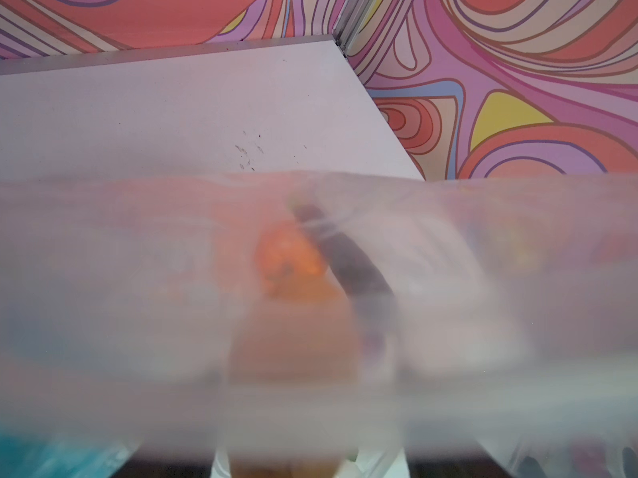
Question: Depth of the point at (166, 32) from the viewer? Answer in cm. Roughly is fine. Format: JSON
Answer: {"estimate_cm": 37}

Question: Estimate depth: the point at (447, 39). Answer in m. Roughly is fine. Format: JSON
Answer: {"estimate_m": 0.45}

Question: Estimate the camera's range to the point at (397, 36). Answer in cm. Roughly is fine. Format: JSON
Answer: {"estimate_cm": 51}

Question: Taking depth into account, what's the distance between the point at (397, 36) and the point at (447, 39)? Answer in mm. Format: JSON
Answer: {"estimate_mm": 101}

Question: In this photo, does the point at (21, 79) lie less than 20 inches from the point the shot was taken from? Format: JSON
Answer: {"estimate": true}

